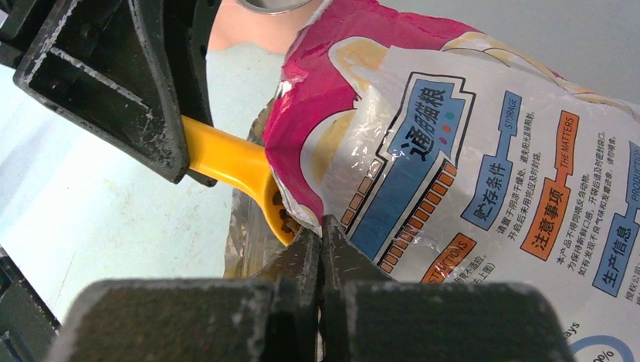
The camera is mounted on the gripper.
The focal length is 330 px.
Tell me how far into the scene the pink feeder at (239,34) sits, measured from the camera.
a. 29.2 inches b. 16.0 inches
b
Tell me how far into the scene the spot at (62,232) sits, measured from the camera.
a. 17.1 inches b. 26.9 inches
a
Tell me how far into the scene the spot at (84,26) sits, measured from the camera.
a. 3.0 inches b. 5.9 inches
b
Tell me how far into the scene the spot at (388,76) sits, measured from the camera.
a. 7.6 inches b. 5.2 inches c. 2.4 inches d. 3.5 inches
b
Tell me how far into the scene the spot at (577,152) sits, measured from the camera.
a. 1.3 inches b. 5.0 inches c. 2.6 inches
b
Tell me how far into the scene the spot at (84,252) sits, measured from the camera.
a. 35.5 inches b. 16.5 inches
b
